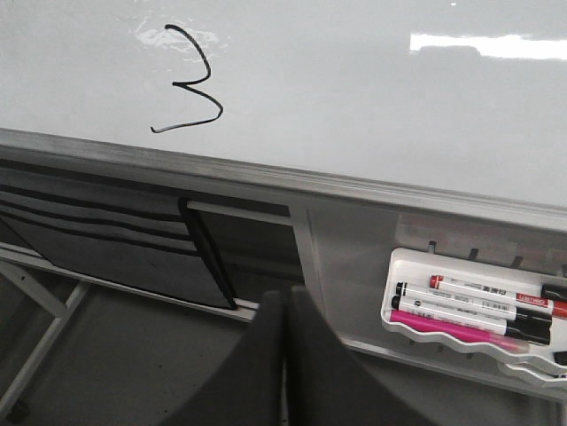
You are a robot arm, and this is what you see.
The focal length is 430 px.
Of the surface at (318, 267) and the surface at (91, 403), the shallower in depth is the surface at (318, 267).
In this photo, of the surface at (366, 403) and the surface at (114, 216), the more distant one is the surface at (114, 216).
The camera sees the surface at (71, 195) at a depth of 58.7 cm.
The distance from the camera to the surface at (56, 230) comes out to 67.9 cm.
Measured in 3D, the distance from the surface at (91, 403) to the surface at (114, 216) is 77.6 cm.
